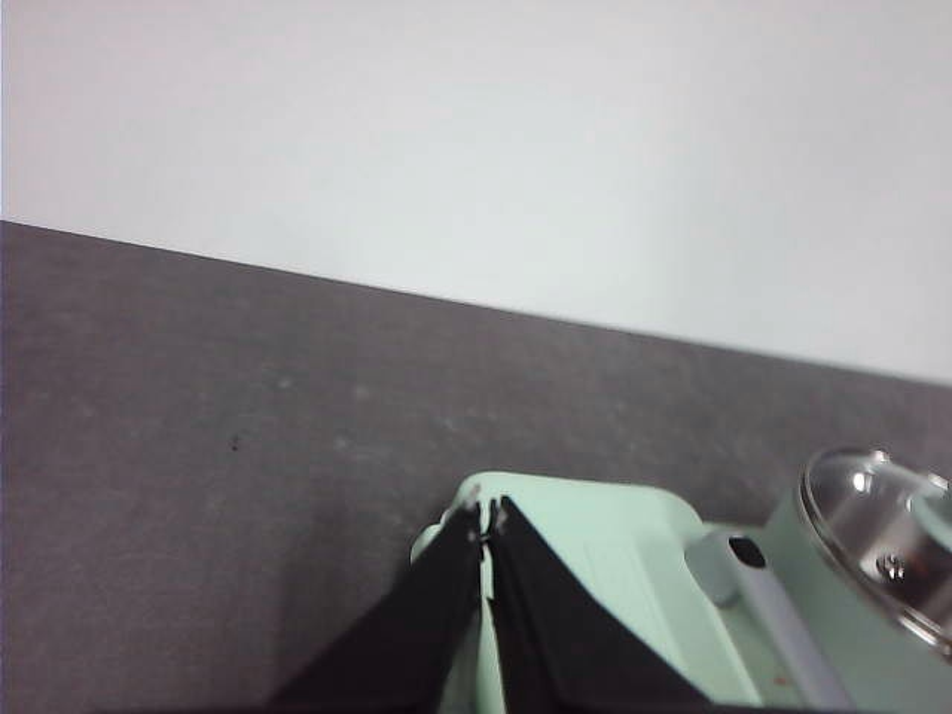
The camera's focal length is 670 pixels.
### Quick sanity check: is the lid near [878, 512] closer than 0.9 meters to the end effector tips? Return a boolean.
True

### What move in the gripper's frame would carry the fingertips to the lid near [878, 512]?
0.241 meters right / 0.167 meters down / 0.256 meters forward

